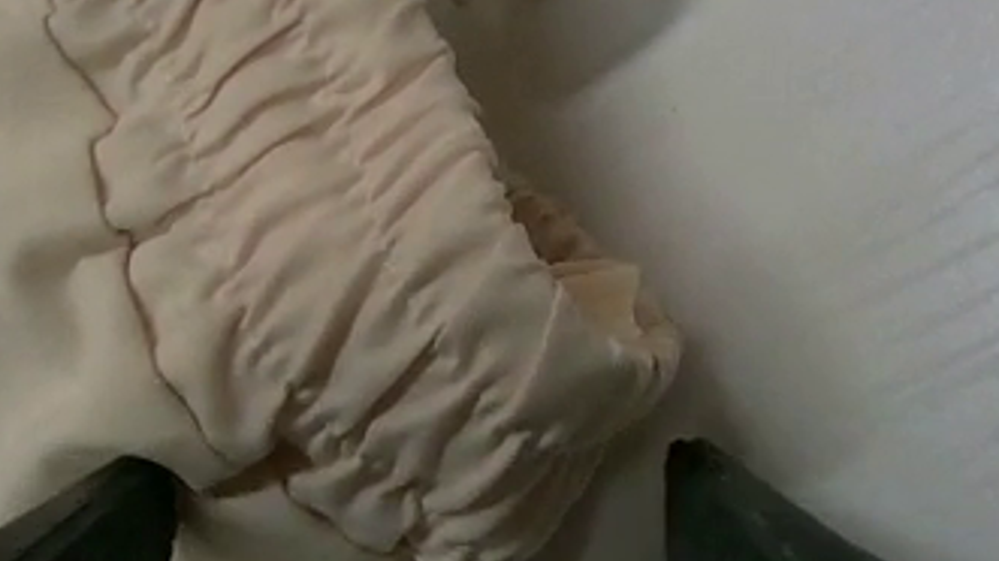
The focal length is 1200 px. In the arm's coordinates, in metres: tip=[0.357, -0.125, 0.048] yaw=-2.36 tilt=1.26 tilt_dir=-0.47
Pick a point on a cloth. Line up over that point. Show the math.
Cloth: pixel (149, 191)
Where the gripper would land: (419, 473)
Gap right in the image ≈ -0.014 m
Gap up in the image ≈ 0.033 m
Image right, in the arm's axes = (cos(yaw), sin(yaw)) = (cos(-2.36), sin(-2.36)) = (-0.710, -0.704)
Image up, in the arm's axes = (-sin(yaw), cos(yaw)) = (0.704, -0.710)
Move = gap right × image right + gap up × image up = -0.014 × (-0.710, -0.704) + 0.033 × (0.704, -0.710) = (0.033, -0.014) m
New position = tip + move = (0.357, -0.125) + (0.033, -0.014) = (0.390, -0.139) m
Length of the move = √(0.033² + (-0.014)²) = 0.036 m
Lined up before the move (within 0.02 m)? 0.036 ≥ 0.02, so no
